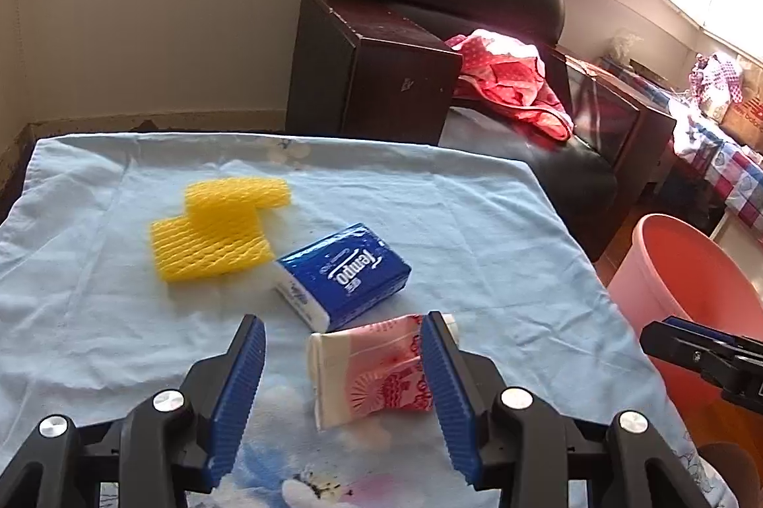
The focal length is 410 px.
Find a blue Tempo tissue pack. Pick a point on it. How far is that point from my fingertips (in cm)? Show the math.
Where the fingertips would meet: at (344, 327), depth ≈ 13.1 cm
Blue Tempo tissue pack: at (346, 272), depth ≈ 24.8 cm
Forward = object depth − fingertip depth = 24.8 − 13.1 = 11.7 cm
Right of the fingertips ≈ 0.1 cm
Down from the fingertips ≈ -0.4 cm
Distance = √(forward² + right² + down²) = √(11.7² + 0.1² + (-0.4)²) = 11.7 cm
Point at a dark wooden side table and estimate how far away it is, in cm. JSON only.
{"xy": [369, 70], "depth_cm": 59.5}
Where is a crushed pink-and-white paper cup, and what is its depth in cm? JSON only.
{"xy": [371, 378], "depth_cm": 19.2}
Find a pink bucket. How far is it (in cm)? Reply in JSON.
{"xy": [678, 276], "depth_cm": 38.7}
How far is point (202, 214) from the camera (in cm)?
27.2
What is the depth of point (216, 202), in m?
0.276
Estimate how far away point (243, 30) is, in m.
1.140
